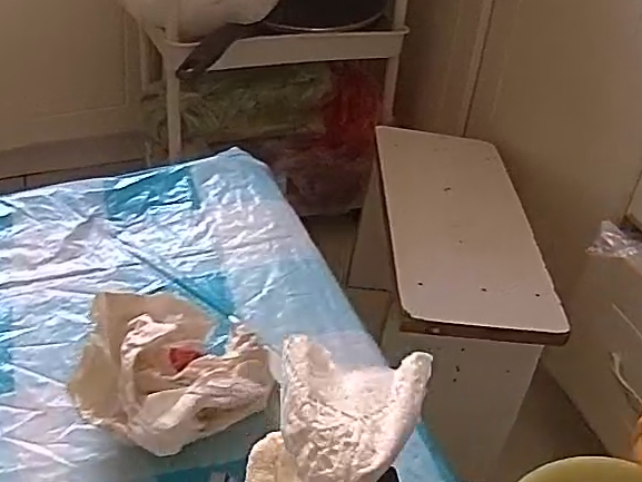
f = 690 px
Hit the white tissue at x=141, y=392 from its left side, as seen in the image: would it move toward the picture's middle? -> yes
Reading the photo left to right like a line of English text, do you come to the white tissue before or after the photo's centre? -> before
